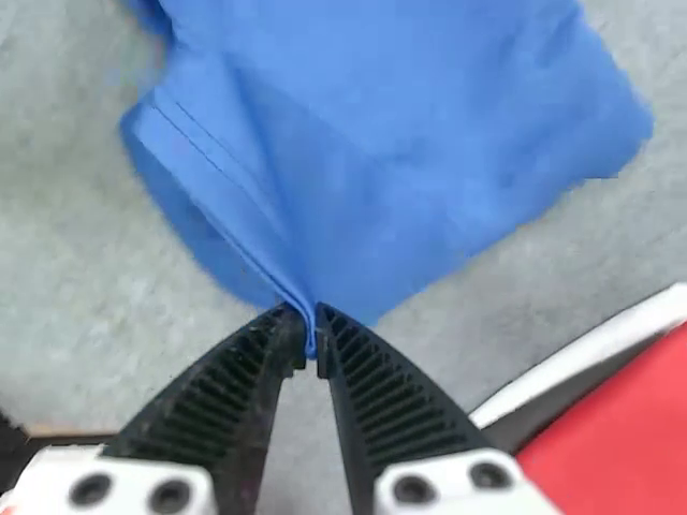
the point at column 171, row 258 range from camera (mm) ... 244
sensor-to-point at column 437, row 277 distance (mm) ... 242
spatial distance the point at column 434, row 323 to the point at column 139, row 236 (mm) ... 159
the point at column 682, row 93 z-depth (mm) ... 239
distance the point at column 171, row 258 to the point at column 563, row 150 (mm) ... 192
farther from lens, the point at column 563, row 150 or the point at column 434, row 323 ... point at column 434, row 323
